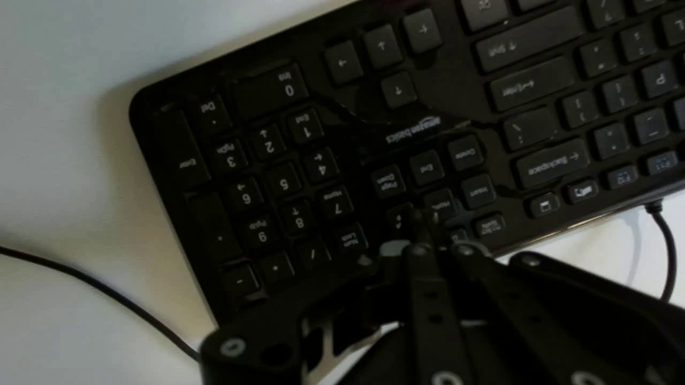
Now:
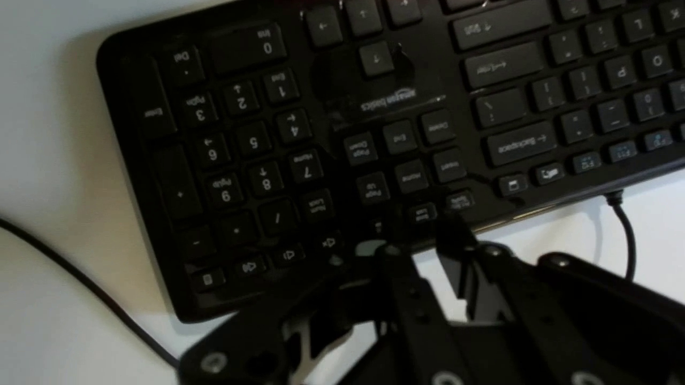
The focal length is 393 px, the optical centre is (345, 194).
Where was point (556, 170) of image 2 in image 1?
[590, 187]
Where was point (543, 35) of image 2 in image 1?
[573, 47]
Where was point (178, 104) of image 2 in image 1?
[210, 153]
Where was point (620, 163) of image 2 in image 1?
[658, 175]
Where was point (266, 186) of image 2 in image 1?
[300, 225]
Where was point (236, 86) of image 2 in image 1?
[263, 131]
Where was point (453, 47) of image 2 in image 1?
[477, 70]
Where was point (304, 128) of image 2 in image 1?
[331, 166]
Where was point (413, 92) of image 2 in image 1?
[437, 119]
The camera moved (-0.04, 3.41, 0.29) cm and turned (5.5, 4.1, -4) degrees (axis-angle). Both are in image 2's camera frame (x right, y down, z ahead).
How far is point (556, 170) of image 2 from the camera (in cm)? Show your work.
Match in image 1: (590, 187)
Lens distortion: small
Without the rotation = (590, 187) rotated by (-5.5, -4.1, 4) degrees = (552, 240)
Shift in y = 240 − 170 = 70 px
Pixels from centre = 240 − 194 = 46 px
Depth = (focal length × move down − pixels from centre × move ahead) ÷ shift = (393 × 3.41 − 46 × 0.29) ÷ 70 = (1340.13 − 13.34) ÷ 70 = 1326.79 ÷ 70 = 19.0 cm
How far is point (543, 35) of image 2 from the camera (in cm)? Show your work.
Match in image 1: (573, 47)
Lens distortion: small
Without the rotation = (573, 47) rotated by (-5.5, -4.1, 4) degrees = (539, 107)
Shift in y = 107 − 35 = 72 px
Pixels from centre = 107 − 194 = -87 px
Depth = (focal length × move down − pixels from centre × move ahead) ÷ shift = (393 × 3.41 − (-87) × 0.29) ÷ 72 = (1340.13 − (-25.23)) ÷ 72 = 1365.36 ÷ 72 = 19.0 cm
